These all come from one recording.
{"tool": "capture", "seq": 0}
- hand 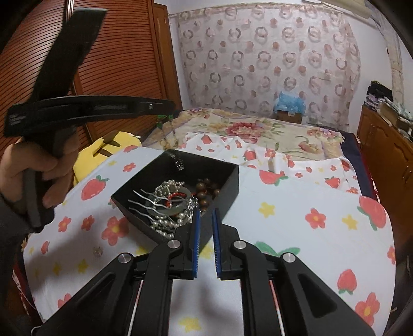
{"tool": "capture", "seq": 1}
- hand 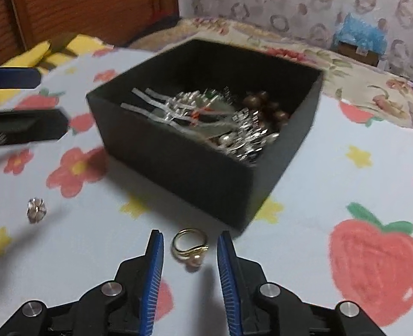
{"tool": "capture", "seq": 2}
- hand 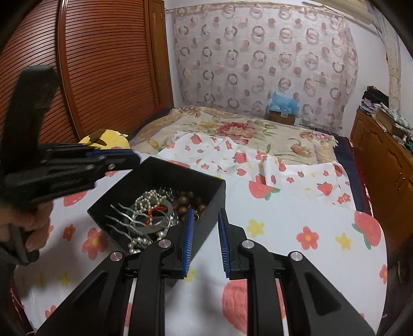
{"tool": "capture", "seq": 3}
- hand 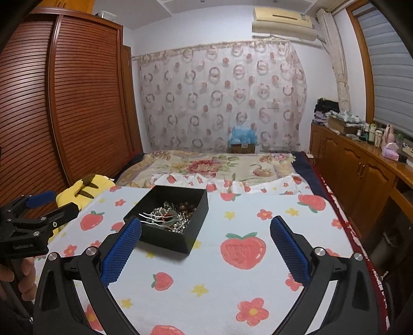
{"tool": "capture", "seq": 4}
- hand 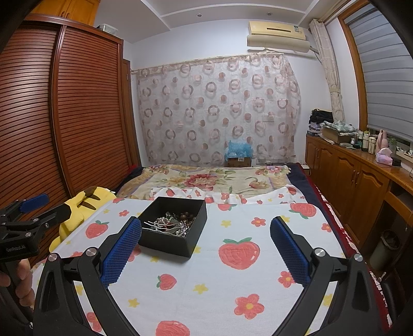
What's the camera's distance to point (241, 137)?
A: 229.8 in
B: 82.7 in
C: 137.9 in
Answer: B
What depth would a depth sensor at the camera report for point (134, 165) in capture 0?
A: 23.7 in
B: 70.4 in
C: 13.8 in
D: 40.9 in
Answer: C
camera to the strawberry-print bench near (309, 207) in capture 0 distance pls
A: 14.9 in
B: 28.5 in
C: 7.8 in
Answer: C
